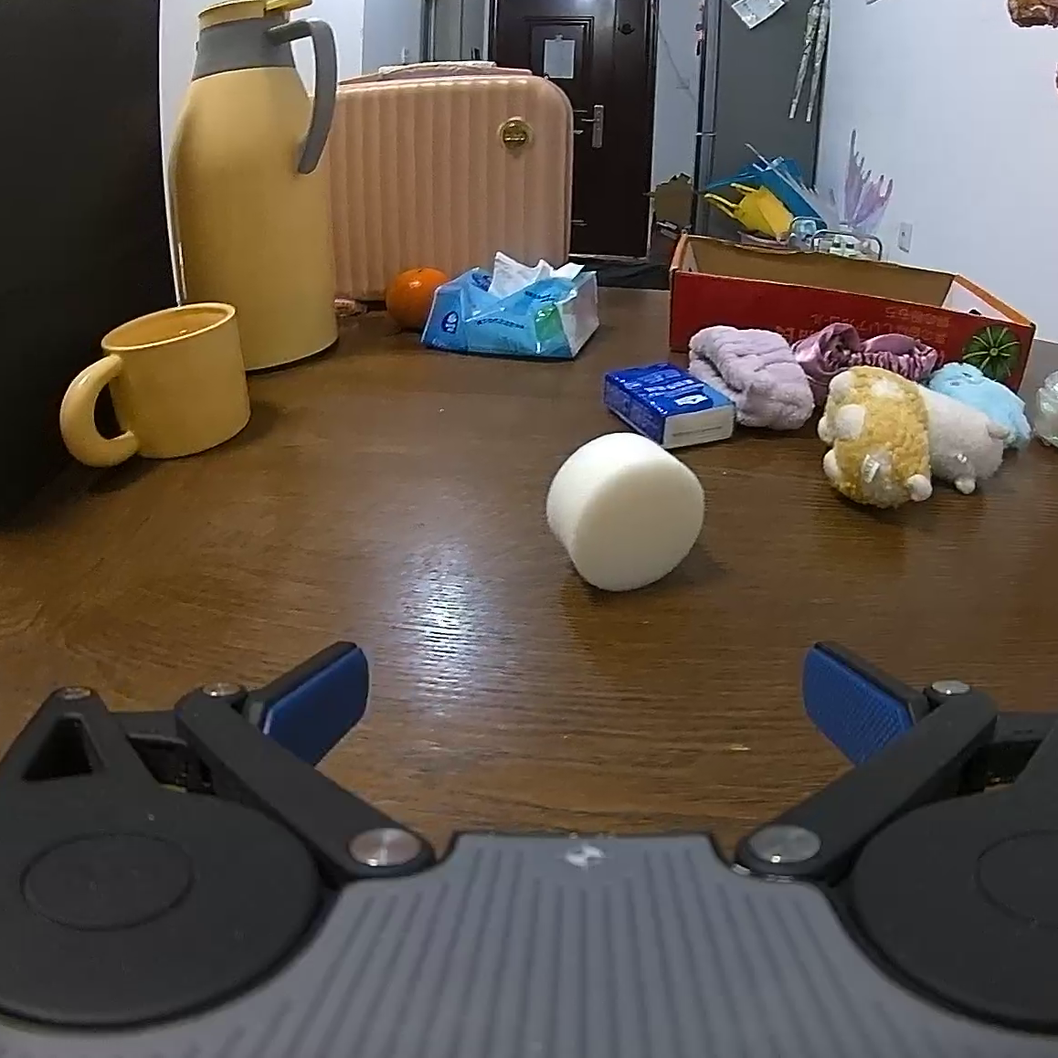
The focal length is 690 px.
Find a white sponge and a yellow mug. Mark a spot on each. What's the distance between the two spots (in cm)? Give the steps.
White sponge: at (626, 511), depth ≈ 26.5 cm
Yellow mug: at (172, 383), depth ≈ 35.5 cm
Difference across the image ≈ 27.4 cm
Depth difference = 35.5 - 26.5 = 9.0 cm
Distance = √(difference across the image² + depth difference²) = √(27.4² + 9.0²) = 28.8 cm
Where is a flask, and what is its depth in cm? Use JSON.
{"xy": [254, 191], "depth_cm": 44.2}
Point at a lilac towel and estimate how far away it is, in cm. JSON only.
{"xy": [752, 374], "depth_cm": 41.2}
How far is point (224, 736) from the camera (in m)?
0.077
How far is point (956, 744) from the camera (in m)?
0.076
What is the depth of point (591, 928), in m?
0.048
